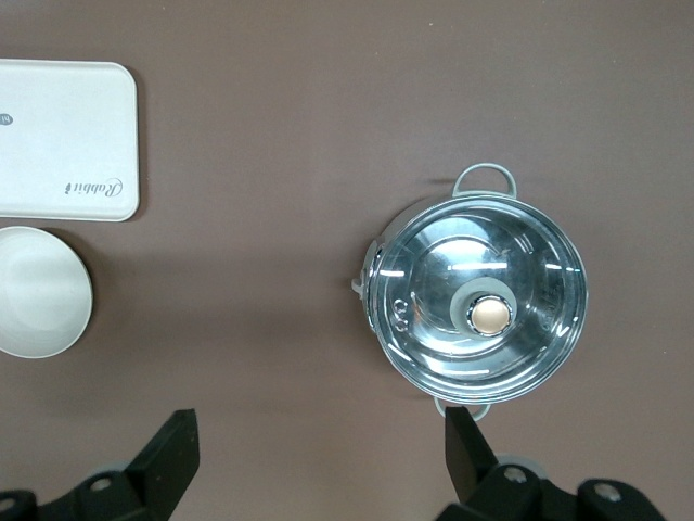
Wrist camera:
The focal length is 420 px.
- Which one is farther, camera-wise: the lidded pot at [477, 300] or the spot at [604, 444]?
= spot at [604, 444]
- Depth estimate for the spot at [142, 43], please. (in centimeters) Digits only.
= 58.4
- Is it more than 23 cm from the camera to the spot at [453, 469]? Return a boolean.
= false
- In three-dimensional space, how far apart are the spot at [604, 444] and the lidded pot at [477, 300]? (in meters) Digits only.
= 0.400
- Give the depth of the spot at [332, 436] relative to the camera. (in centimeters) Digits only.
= 64.8
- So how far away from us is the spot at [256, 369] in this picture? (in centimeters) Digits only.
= 64.0
